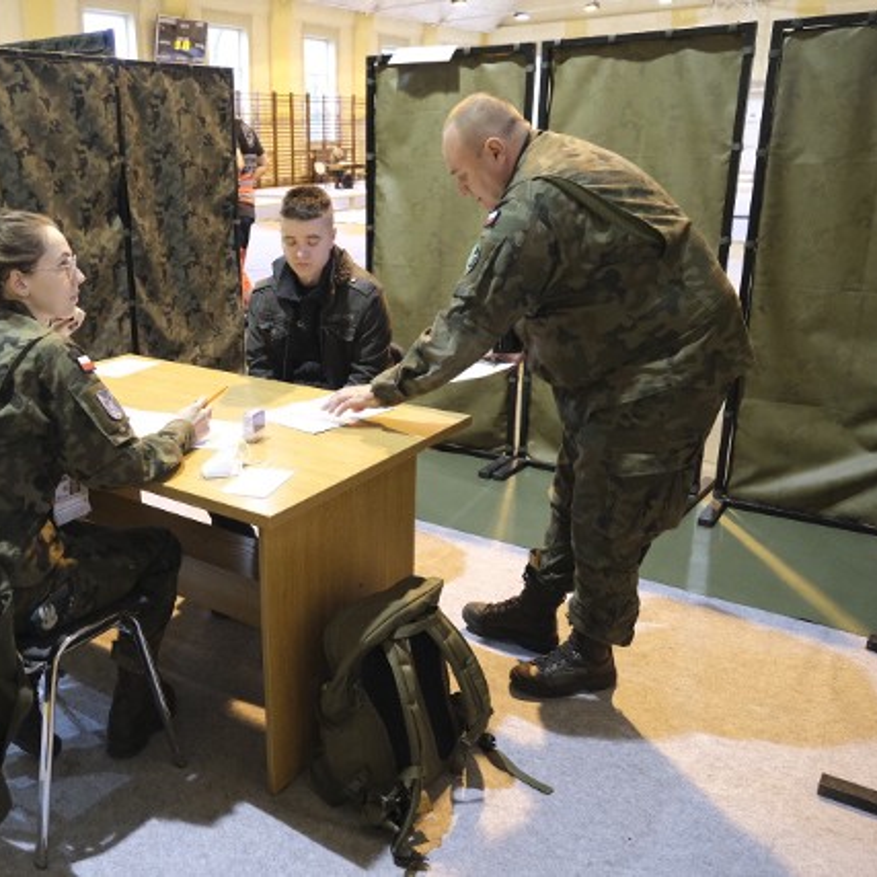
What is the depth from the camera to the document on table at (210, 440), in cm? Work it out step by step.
Edges: (129, 423), (241, 436)
Physical size across the line of sight ≈ 28.3 cm
Apparent size = √((241 − 129)² + (436 − 423)²) = 113 px
Focal length ≈ 890 px
Depth = focal length × physical size / apparent size = 890 × 28.3 / 113 = 222.9 cm
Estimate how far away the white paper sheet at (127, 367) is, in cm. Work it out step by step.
Edges: (101, 376), (159, 361)
Physical size across the line of sight ≈ 19.6 cm
Apparent size = √((159 − 101)² + (376 − 361)²) = 60 px
Depth = focal length × physical size / apparent size = 890 × 19.6 / 60 = 290.7 cm
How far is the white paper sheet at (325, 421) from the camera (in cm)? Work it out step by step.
Edges: (282, 426), (385, 408)
Physical size across the line of sight ≈ 26.8 cm
Apparent size = √((385 − 282)² + (426 − 408)²) = 105 px
Depth = focal length × physical size / apparent size = 890 × 26.8 / 105 = 227.2 cm
